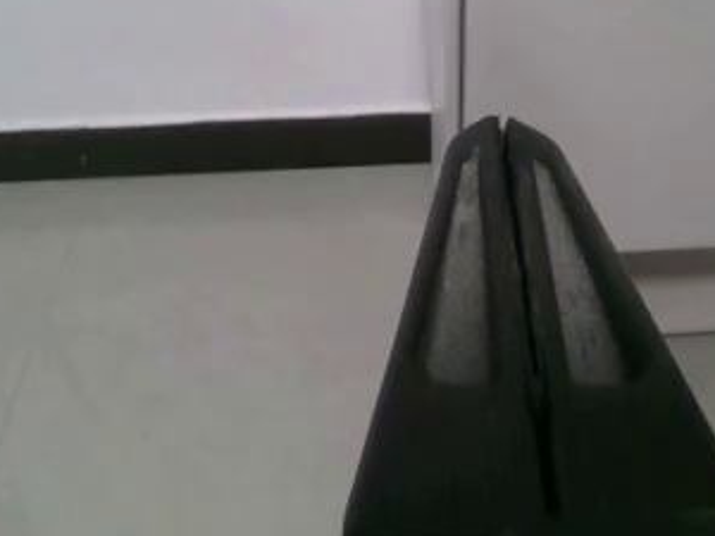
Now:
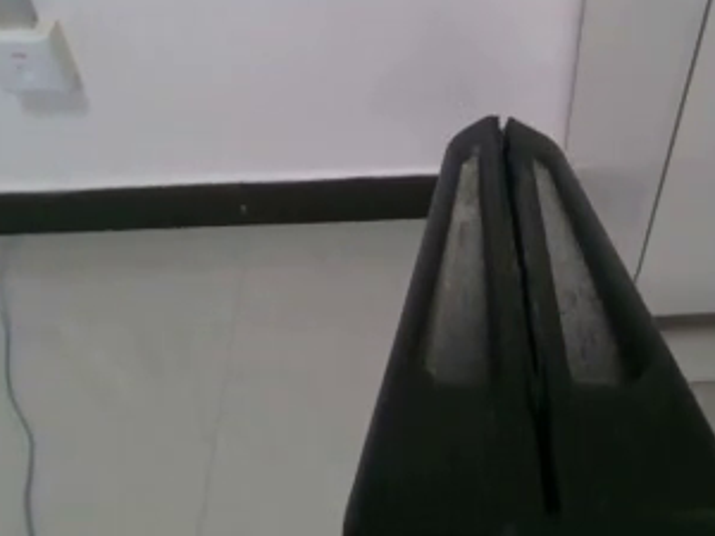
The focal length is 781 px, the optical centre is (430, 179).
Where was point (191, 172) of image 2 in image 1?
[11, 117]
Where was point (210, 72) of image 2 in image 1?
out of view
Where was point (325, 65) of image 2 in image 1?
out of view
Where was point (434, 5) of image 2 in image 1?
out of view
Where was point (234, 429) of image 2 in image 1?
[31, 396]
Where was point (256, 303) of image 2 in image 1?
[78, 260]
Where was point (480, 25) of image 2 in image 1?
out of view
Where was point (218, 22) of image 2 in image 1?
out of view
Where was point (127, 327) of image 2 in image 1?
out of view
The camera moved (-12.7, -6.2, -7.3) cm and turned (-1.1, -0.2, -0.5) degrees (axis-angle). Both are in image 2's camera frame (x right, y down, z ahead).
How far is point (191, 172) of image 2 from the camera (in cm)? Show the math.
Match in image 1: (11, 117)
Lens distortion: small
Without the rotation = (11, 117) rotated by (1.1, 0.2, 0.5) degrees = (14, 98)
Disparity in x = 14 - 191 = -177 px
Pixels from centre = 14 - 430 = -416 px
Depth = (focal length × move right - pixels from centre × move ahead) / disparity = (781 × (-12.7) - (-416) × (-7.3)) / (-177) = (-9918.7 - 3036.8) / (-177) = -12955.5 / (-177) = 73.2 cm
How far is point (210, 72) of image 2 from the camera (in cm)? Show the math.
Match in image 1: out of view, so can't triangulate
Depth ≈ 65.6 cm
